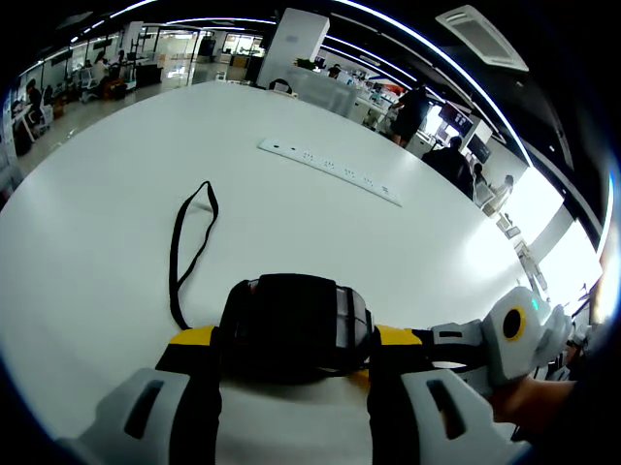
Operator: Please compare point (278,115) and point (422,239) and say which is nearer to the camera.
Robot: Point (422,239).
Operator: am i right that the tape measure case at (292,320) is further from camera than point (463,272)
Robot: No.
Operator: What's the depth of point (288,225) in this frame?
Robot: 229 mm.
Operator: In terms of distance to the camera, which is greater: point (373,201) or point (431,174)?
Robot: Point (431,174).
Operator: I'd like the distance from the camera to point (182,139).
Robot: 273 mm.
